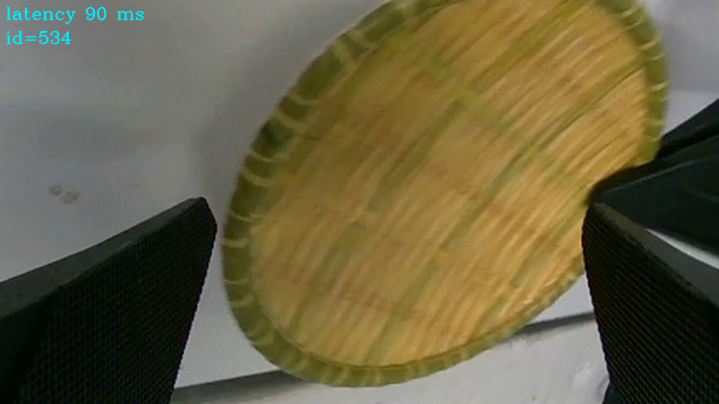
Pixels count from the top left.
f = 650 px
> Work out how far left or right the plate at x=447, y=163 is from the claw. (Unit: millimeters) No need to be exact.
15 to the right
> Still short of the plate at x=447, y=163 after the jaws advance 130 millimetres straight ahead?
no
